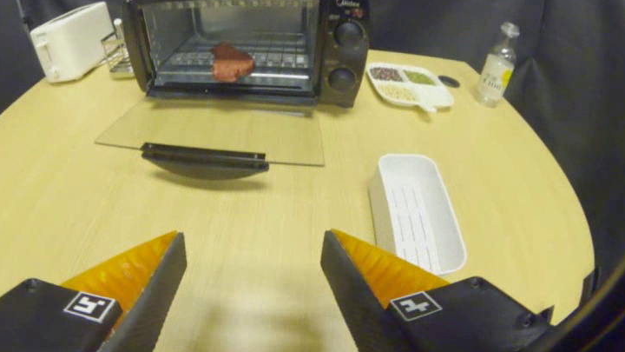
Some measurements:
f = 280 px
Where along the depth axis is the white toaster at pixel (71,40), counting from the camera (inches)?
From where the picture was taken, the white toaster at pixel (71,40) is about 13.6 inches away.
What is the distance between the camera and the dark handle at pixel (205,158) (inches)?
Looking through the camera, the dark handle at pixel (205,158) is about 10.3 inches away.
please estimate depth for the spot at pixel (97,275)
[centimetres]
The spot at pixel (97,275) lies at roughly 8.4 centimetres from the camera.
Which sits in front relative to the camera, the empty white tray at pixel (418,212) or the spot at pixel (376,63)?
Comparing the empty white tray at pixel (418,212) and the spot at pixel (376,63), the smaller distance from the camera belongs to the empty white tray at pixel (418,212).
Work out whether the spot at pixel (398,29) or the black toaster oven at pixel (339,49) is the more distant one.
Seen from the camera, of the spot at pixel (398,29) and the black toaster oven at pixel (339,49) the further one is the spot at pixel (398,29).
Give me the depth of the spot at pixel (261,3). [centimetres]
The distance from the camera to the spot at pixel (261,3) is 28.4 centimetres.
